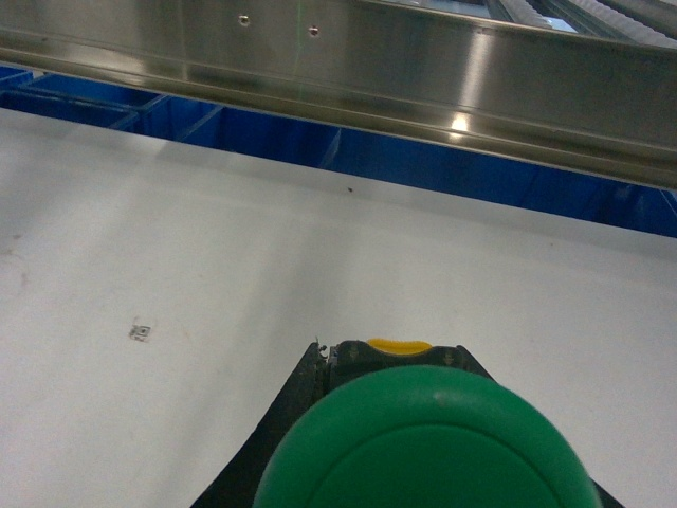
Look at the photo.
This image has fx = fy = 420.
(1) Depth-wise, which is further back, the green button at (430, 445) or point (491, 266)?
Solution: point (491, 266)
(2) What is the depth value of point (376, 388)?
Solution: approx. 0.065 meters
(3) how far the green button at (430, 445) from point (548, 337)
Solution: approx. 0.320 meters
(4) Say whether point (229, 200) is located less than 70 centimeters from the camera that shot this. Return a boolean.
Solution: true
